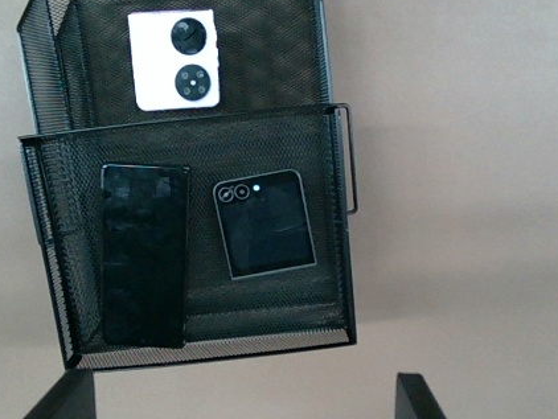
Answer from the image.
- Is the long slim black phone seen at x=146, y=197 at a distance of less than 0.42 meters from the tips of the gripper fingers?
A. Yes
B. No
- A. Yes
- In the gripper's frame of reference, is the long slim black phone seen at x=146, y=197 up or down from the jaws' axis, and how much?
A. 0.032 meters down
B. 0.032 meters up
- B. 0.032 meters up
